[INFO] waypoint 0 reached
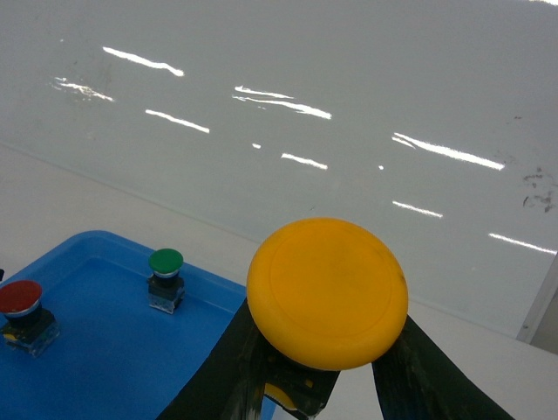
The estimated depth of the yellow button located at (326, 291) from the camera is 2.8in.
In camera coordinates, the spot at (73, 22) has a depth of 24.1in.
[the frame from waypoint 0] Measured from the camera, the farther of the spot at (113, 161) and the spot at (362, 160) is the spot at (113, 161).
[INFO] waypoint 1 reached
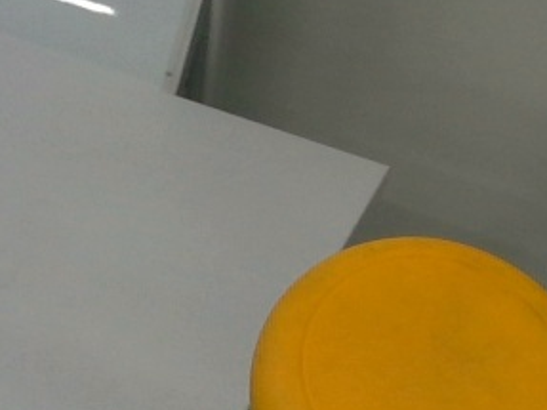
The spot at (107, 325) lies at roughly 21.0in from the camera.
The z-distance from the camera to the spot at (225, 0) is 33.2in.
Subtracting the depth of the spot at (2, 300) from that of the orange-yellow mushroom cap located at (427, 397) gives -18.4in.
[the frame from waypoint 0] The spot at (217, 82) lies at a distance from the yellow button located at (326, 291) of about 22.1in.
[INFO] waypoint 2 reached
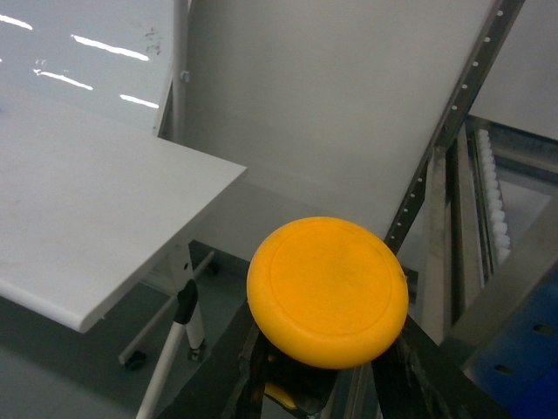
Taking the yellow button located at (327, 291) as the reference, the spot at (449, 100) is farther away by 27.8in.
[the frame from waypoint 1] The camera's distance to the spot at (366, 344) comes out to 3.0in.
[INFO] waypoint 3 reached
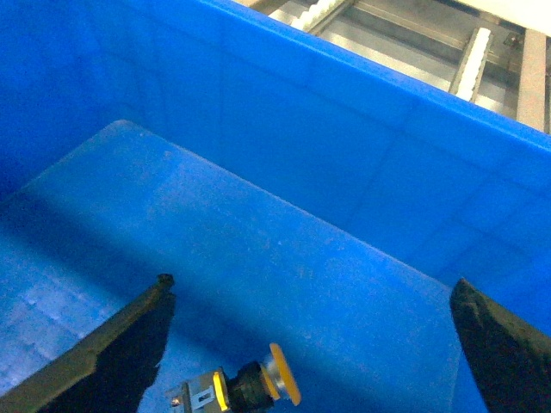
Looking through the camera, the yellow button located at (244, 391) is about 8.1in away.
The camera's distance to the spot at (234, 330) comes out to 10.6in.
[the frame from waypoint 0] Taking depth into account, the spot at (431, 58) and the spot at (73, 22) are 23.7in apart.
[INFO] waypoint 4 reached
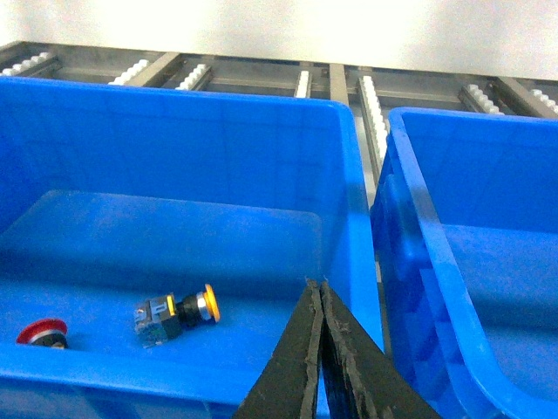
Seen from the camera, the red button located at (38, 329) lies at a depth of 12.1in.
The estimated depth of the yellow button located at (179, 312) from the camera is 13.2in.
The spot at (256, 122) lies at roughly 15.9in from the camera.
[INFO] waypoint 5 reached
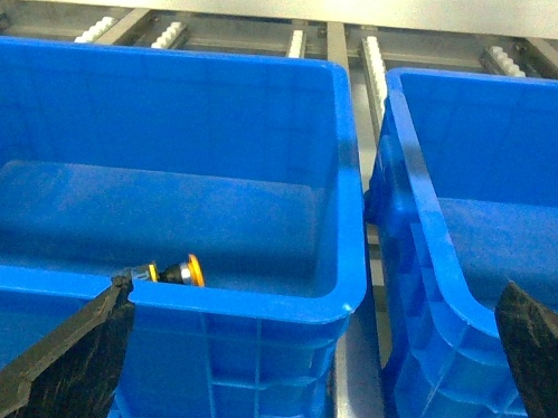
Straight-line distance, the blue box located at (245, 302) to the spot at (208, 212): 12.2in.
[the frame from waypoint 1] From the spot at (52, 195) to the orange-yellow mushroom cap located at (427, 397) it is 24.1in.
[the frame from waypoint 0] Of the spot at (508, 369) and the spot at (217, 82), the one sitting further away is the spot at (217, 82).
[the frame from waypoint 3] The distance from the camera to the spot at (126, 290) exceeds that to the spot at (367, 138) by 1.4in.
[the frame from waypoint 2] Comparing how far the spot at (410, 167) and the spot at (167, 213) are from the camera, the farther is the spot at (410, 167).
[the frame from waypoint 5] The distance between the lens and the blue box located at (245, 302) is 8.6in.
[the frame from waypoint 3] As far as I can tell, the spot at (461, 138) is 8.2in from the camera.
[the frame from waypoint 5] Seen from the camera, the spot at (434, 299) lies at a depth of 10.2in.
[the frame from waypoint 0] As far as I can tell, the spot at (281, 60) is 21.1in from the camera.
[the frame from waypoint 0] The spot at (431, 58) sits 19.3in from the camera.
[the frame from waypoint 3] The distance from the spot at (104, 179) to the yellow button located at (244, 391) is 9.2in.
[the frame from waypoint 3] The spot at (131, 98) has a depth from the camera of 13.3in.
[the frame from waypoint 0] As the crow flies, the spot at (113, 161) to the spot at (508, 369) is 27.8in.
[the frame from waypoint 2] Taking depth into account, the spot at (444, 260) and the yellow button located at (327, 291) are 21.6in apart.
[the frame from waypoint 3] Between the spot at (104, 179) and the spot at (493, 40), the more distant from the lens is the spot at (493, 40).
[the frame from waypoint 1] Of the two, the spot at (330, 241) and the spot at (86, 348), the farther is the spot at (330, 241).
